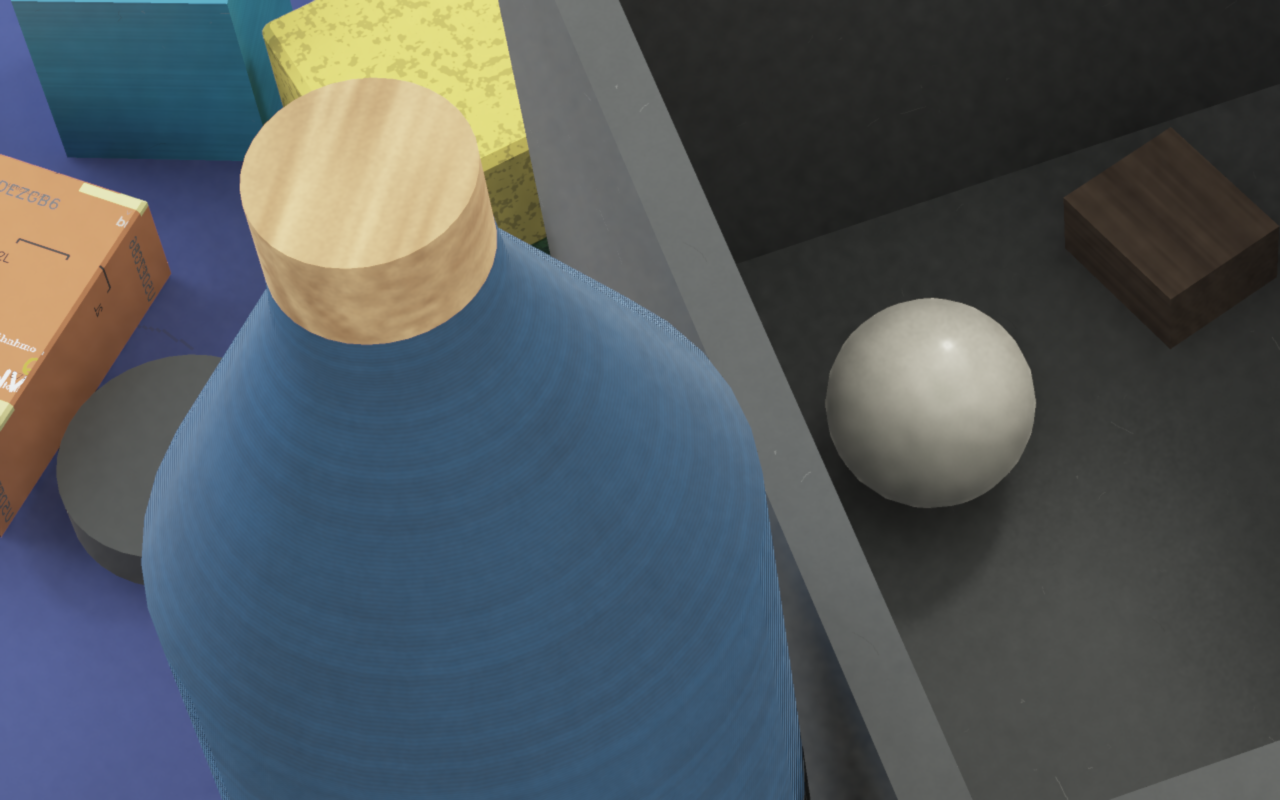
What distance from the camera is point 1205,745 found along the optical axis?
78.1cm

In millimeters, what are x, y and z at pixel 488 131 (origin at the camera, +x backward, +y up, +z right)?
(-844, 57, -32)

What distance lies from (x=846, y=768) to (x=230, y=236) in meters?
0.29

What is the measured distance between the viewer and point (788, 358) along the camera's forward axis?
2.773ft

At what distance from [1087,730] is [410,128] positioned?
0.33 meters

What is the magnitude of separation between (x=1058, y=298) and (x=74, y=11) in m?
0.22

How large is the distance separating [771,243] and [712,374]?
304 mm

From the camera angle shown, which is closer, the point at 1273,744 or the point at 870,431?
the point at 1273,744

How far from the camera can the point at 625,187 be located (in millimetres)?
677

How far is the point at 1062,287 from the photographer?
848 millimetres

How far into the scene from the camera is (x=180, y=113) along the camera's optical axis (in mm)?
887

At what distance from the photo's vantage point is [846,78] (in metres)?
0.82

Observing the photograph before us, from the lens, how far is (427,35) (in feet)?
2.83

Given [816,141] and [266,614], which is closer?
[266,614]

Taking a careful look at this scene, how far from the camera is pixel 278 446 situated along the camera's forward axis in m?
0.51

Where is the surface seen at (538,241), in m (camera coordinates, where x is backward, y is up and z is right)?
(-0.869, 0.035, -0.022)

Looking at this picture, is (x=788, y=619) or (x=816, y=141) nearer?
(x=788, y=619)
